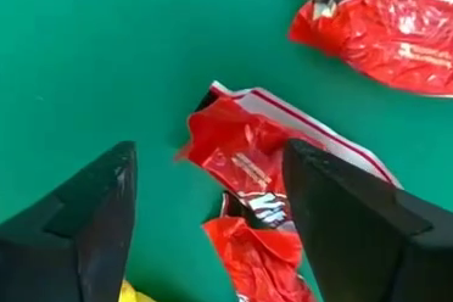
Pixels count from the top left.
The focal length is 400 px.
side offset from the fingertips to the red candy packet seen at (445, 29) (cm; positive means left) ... -6.5
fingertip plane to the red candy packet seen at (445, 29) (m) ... 0.012
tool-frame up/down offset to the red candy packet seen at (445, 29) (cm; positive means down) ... -3.5
